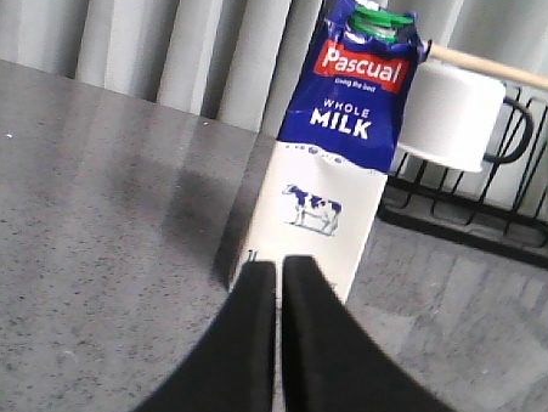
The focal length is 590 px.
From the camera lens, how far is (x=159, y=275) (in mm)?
390

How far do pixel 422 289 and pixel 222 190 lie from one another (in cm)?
20.0

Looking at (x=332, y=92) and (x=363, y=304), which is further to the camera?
(x=363, y=304)

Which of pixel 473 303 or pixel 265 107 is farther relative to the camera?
pixel 265 107

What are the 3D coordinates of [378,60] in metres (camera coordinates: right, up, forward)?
(0.061, 0.085, 0.341)

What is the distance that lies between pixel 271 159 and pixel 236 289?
0.258 m

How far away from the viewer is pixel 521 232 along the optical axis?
0.678m

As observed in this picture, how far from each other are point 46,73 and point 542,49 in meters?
0.633

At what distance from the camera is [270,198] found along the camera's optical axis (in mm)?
367

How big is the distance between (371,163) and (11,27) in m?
0.574

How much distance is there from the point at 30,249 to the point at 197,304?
0.108 meters

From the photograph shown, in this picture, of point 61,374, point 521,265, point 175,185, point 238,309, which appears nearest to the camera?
point 238,309

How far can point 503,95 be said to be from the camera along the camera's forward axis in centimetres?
56.0

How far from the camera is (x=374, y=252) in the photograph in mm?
531

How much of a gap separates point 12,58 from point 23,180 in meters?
0.363

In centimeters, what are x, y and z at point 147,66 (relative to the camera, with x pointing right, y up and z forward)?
(-16.8, 18.5, 78.4)

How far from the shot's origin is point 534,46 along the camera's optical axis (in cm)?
74.8

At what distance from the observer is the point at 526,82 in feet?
2.007

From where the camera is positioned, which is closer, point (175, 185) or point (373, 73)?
point (373, 73)

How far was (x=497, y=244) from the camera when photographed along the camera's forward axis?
2.028 feet

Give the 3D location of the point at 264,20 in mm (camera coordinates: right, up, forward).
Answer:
(-12, 234, 734)

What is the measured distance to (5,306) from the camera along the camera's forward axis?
1.053ft

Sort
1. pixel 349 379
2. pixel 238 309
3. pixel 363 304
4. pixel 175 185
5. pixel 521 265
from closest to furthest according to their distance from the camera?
pixel 349 379
pixel 238 309
pixel 363 304
pixel 175 185
pixel 521 265
